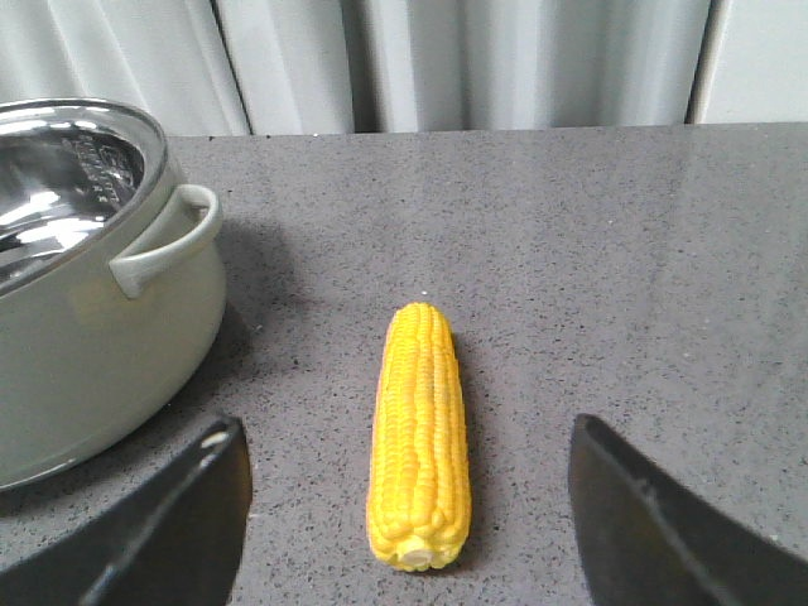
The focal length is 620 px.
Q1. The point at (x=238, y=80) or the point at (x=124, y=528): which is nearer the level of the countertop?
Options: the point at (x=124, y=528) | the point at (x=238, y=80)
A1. the point at (x=238, y=80)

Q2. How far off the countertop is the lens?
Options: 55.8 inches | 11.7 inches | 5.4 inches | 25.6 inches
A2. 11.7 inches

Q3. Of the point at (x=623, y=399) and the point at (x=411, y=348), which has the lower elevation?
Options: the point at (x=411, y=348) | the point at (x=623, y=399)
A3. the point at (x=623, y=399)

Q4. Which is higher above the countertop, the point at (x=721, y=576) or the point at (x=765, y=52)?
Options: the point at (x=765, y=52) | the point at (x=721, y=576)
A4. the point at (x=721, y=576)

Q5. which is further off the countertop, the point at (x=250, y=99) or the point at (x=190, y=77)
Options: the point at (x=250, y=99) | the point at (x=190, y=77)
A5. the point at (x=190, y=77)

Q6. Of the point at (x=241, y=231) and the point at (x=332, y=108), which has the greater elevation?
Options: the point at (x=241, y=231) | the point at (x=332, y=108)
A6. the point at (x=332, y=108)

